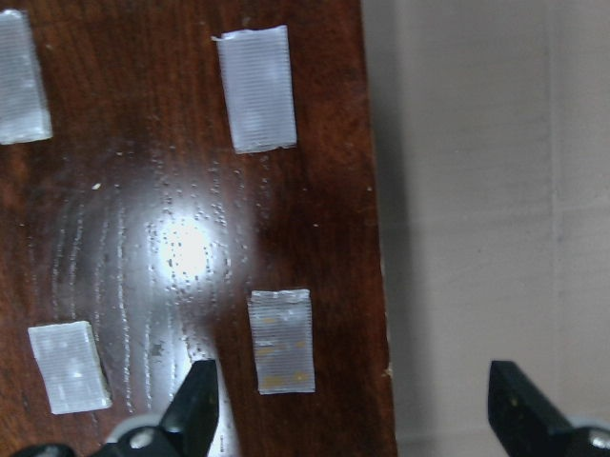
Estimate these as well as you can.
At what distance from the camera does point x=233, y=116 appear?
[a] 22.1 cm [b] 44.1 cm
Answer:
a
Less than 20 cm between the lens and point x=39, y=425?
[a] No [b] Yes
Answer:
a
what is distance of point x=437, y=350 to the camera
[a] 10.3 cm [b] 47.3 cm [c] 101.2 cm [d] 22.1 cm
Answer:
b
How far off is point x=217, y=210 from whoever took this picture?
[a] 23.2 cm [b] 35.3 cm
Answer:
a
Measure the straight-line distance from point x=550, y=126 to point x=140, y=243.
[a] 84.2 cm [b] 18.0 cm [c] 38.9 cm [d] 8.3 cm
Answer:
c
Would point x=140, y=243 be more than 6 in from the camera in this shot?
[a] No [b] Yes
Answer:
b
